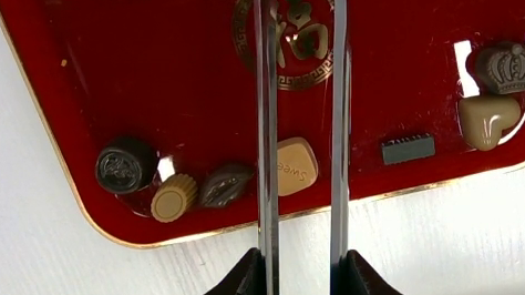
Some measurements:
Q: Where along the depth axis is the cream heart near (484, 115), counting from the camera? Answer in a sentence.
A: The estimated depth of the cream heart near (484, 115) from the camera is 207 mm.
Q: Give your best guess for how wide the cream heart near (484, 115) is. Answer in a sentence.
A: The cream heart near (484, 115) measures 25 mm across.
